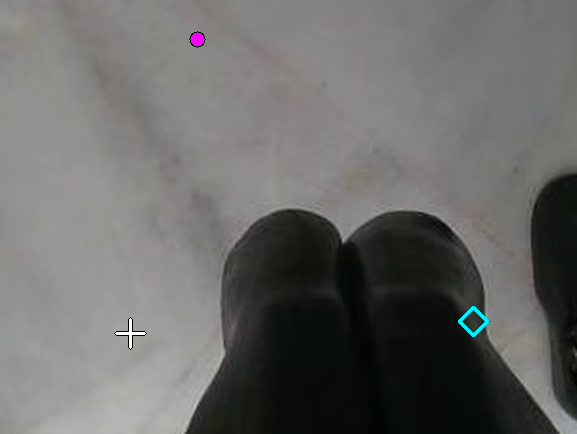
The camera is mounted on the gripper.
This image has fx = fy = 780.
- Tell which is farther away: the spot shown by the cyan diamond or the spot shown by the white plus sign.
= spot shown by the white plus sign
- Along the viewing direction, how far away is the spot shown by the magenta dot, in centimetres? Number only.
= 63.4
